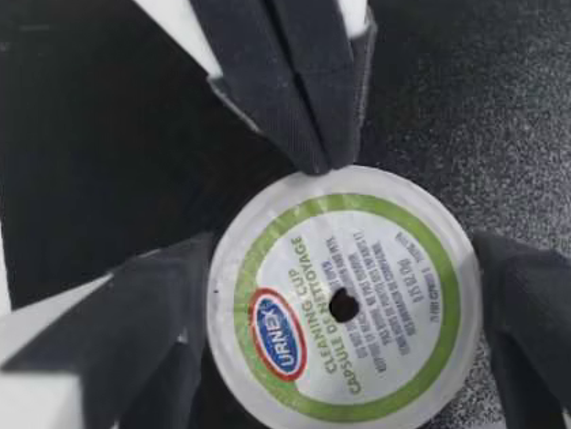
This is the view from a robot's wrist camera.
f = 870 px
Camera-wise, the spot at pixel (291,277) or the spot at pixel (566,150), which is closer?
the spot at pixel (291,277)
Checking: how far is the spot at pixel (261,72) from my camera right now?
about 5.0 in
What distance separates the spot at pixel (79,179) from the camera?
about 7.6 in
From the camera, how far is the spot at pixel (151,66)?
about 7.7 in
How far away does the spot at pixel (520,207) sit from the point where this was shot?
about 7.4 in
